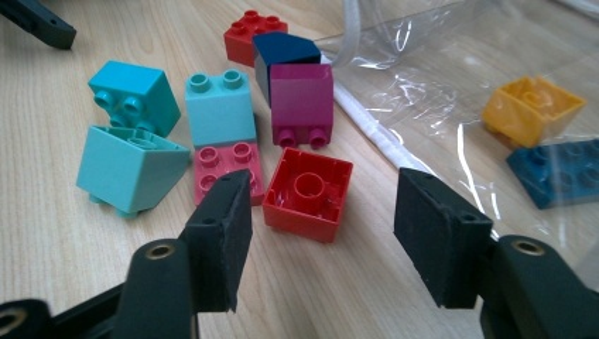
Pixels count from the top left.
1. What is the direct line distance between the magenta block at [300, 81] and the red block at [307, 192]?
2.2 inches
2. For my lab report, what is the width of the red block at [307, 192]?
1.3 inches
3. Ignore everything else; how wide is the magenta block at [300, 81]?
1.2 inches
